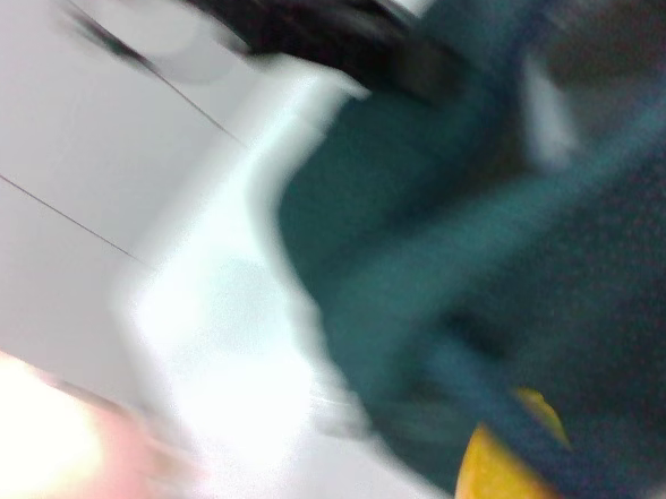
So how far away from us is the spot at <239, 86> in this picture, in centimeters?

Approx. 117.1 centimeters

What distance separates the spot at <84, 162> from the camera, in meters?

Approx. 1.127 meters

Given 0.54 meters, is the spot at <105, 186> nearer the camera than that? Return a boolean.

False

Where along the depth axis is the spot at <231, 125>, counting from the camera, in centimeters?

Approx. 119.0 centimeters

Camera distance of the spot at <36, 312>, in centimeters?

Approx. 118.6 centimeters

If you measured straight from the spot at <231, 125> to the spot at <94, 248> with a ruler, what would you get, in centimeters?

Approx. 31.5 centimeters

